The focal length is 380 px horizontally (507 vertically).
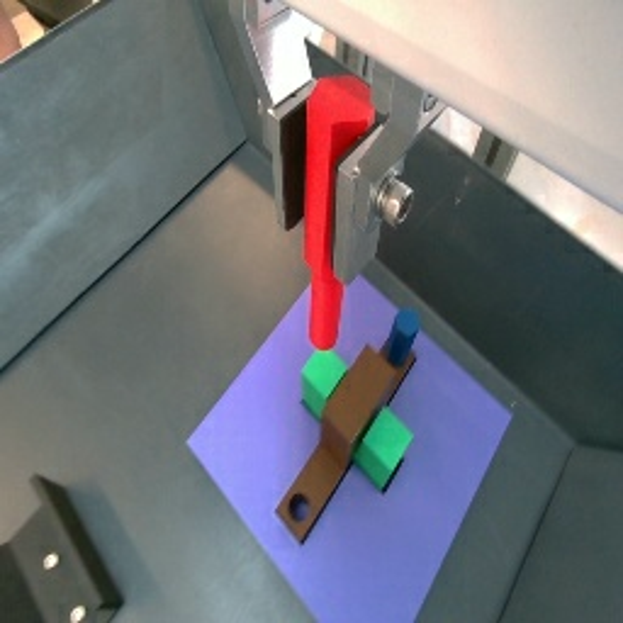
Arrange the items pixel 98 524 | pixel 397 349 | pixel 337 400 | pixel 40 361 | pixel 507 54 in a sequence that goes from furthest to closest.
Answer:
pixel 40 361 > pixel 98 524 > pixel 397 349 > pixel 337 400 > pixel 507 54

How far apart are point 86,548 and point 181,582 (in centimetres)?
9.4

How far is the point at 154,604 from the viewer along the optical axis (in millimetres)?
365

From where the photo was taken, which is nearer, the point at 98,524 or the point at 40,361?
the point at 98,524

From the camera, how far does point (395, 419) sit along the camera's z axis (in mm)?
321

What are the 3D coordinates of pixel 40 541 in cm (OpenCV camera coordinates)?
(-26.8, 17.5, 38.0)

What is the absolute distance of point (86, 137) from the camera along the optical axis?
0.486 meters

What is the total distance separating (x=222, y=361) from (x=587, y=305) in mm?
375

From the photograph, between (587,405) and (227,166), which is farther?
(227,166)

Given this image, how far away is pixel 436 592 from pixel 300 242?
0.347 meters

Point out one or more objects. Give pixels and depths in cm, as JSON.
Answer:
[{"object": "blue cylinder", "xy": [402, 334], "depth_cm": 34.2}, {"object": "green block", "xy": [383, 441], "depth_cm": 31.5}, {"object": "board", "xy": [439, 451], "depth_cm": 36.5}, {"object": "peg", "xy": [324, 208], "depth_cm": 13.6}]

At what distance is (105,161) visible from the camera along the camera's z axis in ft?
1.633

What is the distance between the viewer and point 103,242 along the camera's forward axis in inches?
19.70

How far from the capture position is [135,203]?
51.8cm

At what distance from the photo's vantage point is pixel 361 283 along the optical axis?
437 millimetres

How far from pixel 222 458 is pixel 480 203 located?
12.22 inches

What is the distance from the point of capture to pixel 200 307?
48.9 centimetres

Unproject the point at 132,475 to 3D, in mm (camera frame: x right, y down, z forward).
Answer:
(-187, 135, 411)
